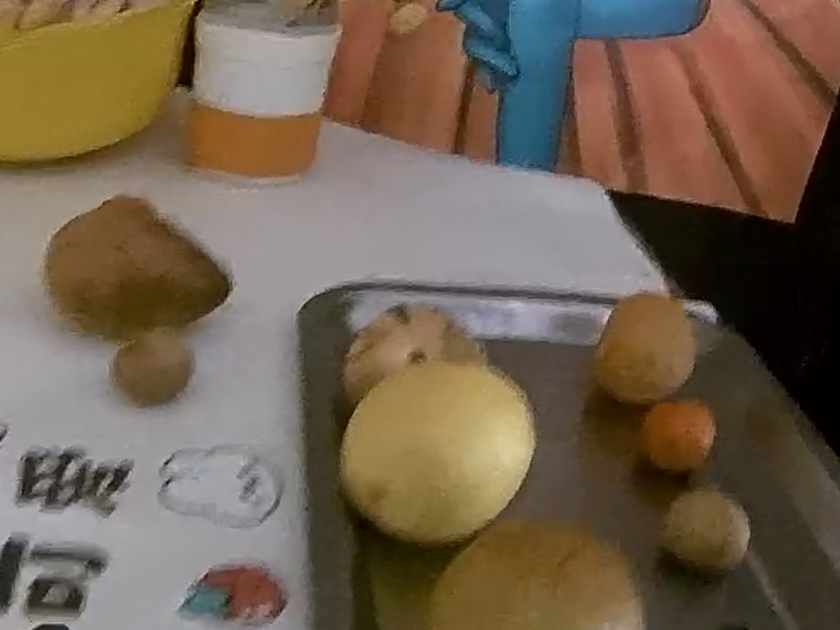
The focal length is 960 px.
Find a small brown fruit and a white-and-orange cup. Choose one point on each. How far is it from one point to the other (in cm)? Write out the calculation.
Small brown fruit: at (704, 528), depth ≈ 30.0 cm
White-and-orange cup: at (259, 101), depth ≈ 51.8 cm
Difference in the image plane ≈ 27.5 cm
Depth difference = 51.8 − 30.0 = 21.8 cm
Distance = √(difference in the image plane² + depth difference²) = √(27.5² + 21.8²) = 35.1 cm
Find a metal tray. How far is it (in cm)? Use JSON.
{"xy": [838, 580], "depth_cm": 31.2}
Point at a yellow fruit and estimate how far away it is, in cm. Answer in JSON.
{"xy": [437, 453], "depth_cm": 28.2}
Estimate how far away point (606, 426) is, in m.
0.381
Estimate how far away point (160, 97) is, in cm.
53.8
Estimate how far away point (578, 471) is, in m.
0.352
